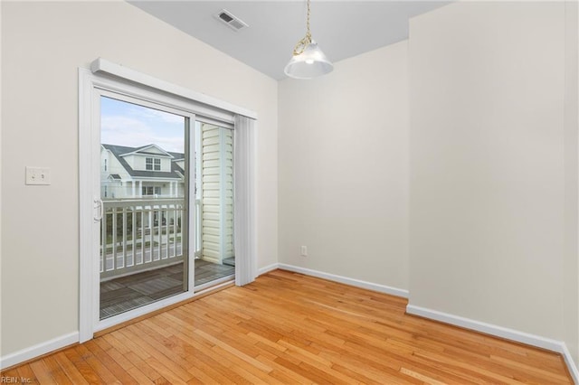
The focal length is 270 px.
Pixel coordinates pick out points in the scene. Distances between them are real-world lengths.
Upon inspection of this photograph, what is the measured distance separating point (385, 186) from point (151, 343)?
2.69 m

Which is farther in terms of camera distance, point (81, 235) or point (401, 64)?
point (401, 64)

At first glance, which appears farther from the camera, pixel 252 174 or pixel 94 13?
pixel 252 174

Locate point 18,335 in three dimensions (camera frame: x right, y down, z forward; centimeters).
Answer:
(-184, 97, 180)

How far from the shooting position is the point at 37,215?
189cm

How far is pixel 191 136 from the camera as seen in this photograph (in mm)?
2961

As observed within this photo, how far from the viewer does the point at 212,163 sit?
3.76m

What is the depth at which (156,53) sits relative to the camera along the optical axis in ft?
8.46

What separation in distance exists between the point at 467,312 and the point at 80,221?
3295 mm

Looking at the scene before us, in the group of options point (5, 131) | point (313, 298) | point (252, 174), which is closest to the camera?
point (5, 131)

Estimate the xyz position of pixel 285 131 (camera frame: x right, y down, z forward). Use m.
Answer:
(-0.06, -0.90, 3.94)

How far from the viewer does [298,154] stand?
379 cm

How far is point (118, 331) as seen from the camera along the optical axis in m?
2.24

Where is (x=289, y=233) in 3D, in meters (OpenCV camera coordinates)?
(0.01, 0.60, 3.90)

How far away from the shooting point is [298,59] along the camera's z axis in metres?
1.93

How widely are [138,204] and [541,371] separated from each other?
349 cm

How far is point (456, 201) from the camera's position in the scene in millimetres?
2367

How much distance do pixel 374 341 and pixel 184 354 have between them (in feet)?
4.77

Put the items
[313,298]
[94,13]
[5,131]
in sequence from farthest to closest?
[313,298] > [94,13] > [5,131]

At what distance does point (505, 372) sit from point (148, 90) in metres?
3.59

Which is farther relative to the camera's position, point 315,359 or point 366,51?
point 366,51

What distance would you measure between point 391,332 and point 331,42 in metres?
2.98

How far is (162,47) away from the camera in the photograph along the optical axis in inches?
103
